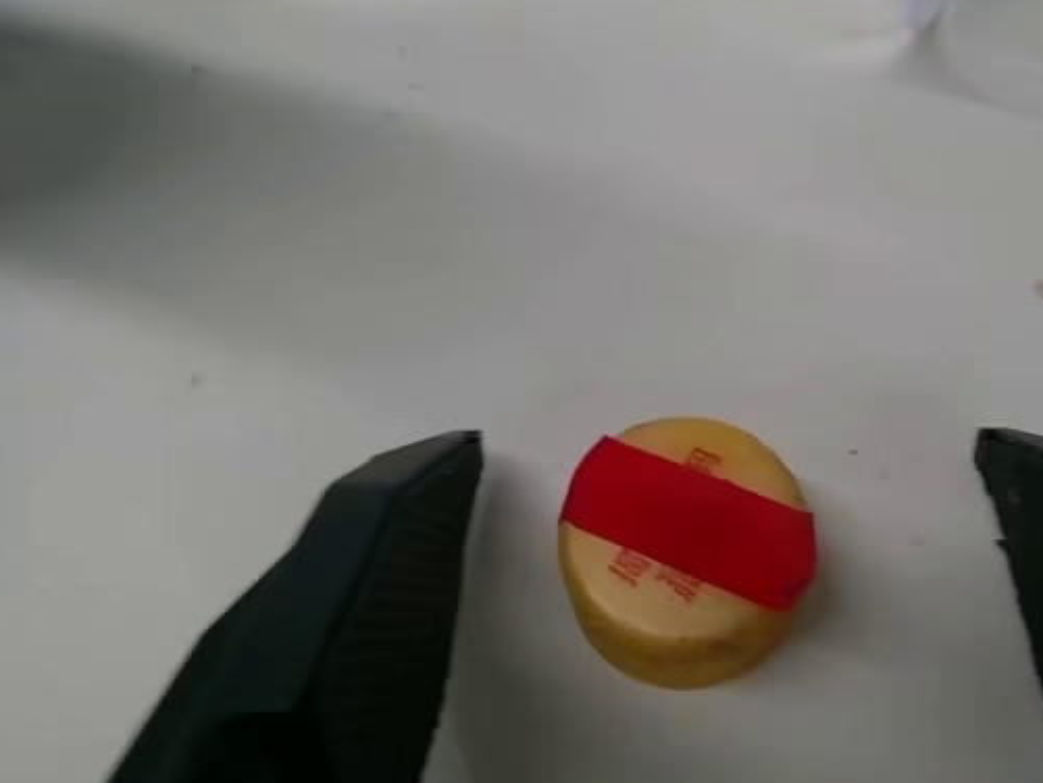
In real life, the plain red strip is about 2.9cm long.
The physical width of the plain red strip comes out to 1.1cm.
